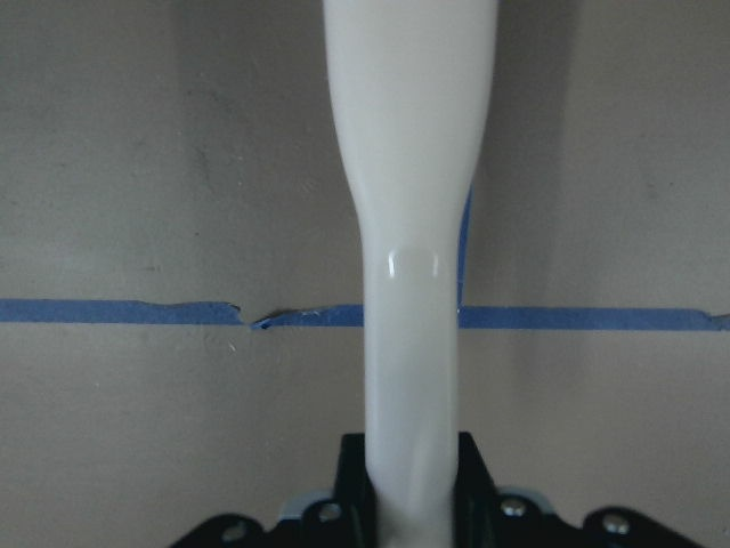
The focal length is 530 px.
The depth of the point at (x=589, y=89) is 183 millimeters.
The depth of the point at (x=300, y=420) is 231 millimeters.
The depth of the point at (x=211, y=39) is 175 millimeters.
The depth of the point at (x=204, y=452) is 236 millimeters.
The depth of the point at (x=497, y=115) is 185 millimeters.
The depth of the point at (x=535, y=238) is 203 millimeters.
